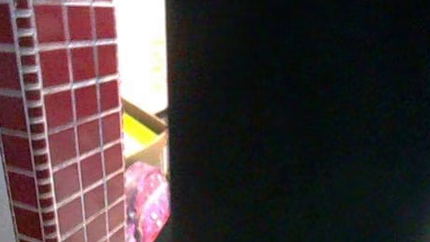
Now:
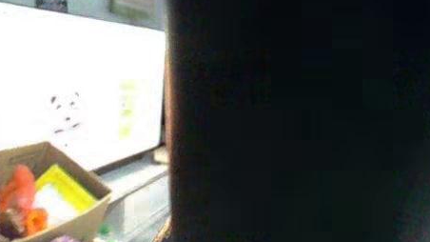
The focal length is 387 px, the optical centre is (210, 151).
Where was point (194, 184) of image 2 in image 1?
on the gripper
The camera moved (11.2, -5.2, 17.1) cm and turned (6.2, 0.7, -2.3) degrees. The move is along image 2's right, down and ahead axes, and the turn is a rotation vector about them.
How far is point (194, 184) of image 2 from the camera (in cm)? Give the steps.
Match in image 1: it moves with the camera, so can't triangulate
Depth by eye ≈ 6.0 cm
